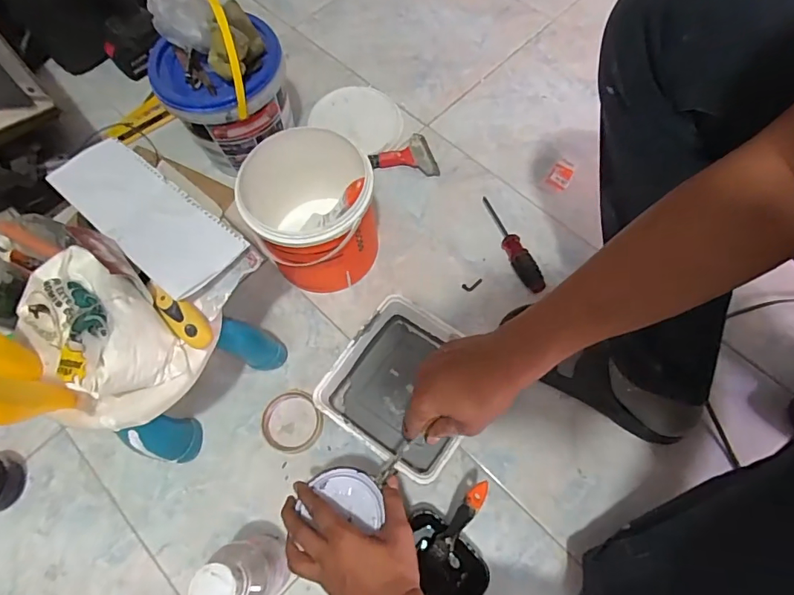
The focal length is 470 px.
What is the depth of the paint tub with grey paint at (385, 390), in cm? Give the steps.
Edge pixels: (341, 353), (460, 443)
Real size parallel to the image plane: about 21.2 cm
Size in pixels = sqrt((460 - 341)^2 + (443 - 353)^2) = 149 px
Distance from the camera = focal length * real size / size in pixels = 470 * 21.2 / 149 = 66.9 cm
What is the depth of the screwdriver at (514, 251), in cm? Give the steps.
Edge pixels: (482, 198), (541, 292)
Real size parallel to the image plane: about 18.2 cm
Size in pixels = sqrt((541 - 482)^2 + (292 - 198)^2) = 111 px
Distance from the camera = focal length * real size / size in pixels = 470 * 18.2 / 111 = 77.1 cm
